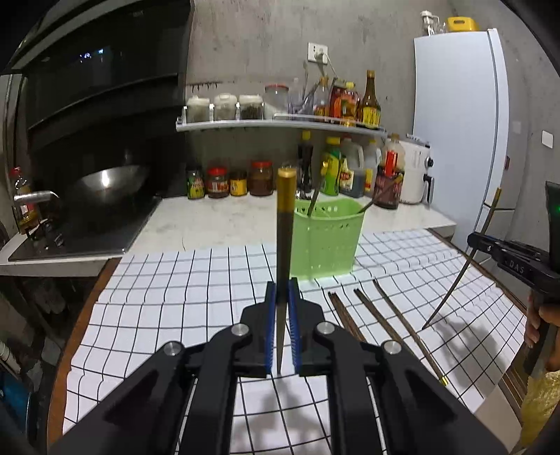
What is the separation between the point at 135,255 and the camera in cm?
43.6

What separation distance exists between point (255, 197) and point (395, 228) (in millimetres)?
513

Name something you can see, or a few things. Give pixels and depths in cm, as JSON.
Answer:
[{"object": "wok", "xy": [104, 182], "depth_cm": 61.4}, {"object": "checked cloth", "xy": [174, 298], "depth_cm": 33.1}, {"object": "dark chopstick", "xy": [284, 224], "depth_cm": 8.3}, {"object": "green utensil basket", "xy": [325, 241], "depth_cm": 36.9}]

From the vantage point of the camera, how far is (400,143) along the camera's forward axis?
72.6 cm

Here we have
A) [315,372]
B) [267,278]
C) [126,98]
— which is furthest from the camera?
[126,98]

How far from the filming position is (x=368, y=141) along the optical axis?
82.1cm

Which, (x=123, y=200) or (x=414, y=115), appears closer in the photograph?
(x=123, y=200)

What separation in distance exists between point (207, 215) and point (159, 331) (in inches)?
17.45

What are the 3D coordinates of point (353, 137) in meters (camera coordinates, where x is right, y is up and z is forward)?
(0.315, 0.421, 0.813)

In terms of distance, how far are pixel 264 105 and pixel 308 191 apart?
394 mm

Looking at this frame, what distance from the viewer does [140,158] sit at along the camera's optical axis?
67.0 centimetres

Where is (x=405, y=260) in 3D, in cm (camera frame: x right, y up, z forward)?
(30.3, -5.8, 45.4)

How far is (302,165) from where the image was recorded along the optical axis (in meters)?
0.819

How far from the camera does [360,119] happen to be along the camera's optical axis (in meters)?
0.724

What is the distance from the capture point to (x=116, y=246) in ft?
1.464

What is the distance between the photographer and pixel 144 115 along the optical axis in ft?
1.940

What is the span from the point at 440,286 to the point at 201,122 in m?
0.818

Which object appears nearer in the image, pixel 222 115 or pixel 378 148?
pixel 222 115
